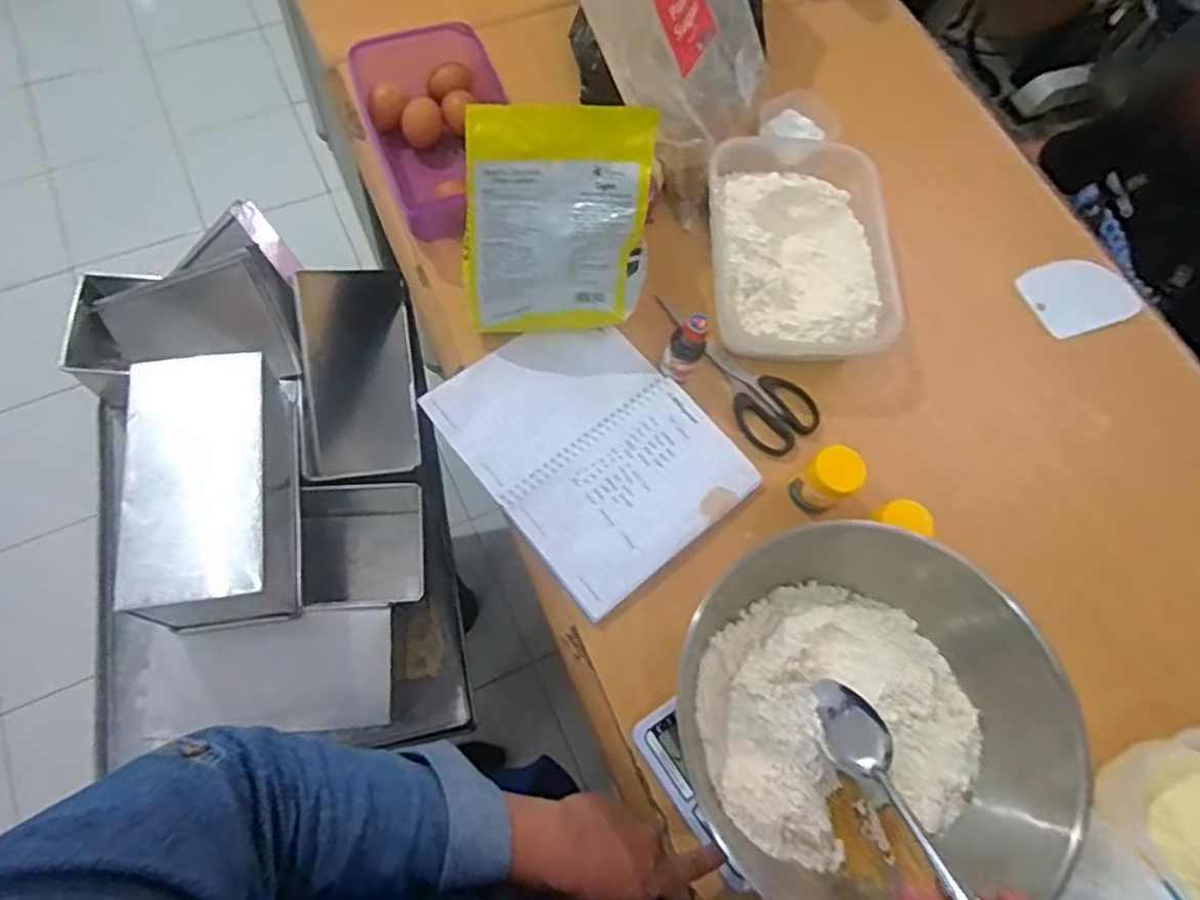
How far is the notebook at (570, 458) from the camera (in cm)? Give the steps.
Edge pixels: (502, 345), (676, 556)
Physical size ≈ 25.8 cm
Size in pixels = √((676 - 502)² + (556 - 345)²) = 273 px
Focal length ≈ 680 px
Depth = focal length · physical size / size in pixels = 680 · 25.8 / 273 = 64.3 cm
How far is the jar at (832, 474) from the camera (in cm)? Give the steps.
Edge pixels: (799, 509), (857, 452)
Physical size ≈ 7.3 cm
Size in pixels = √((857 - 799)² + (509 - 452)²) = 81 px
Depth = focal length · physical size / size in pixels = 680 · 7.3 / 81 = 61.3 cm
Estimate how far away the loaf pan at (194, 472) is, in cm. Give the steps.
Edge pixels: (205, 355), (205, 626)
Physical size ≈ 27.1 cm
Size in pixels = 626 - 355 = 271 px
Depth = focal length · physical size / size in pixels = 680 · 27.1 / 271 = 68.0 cm
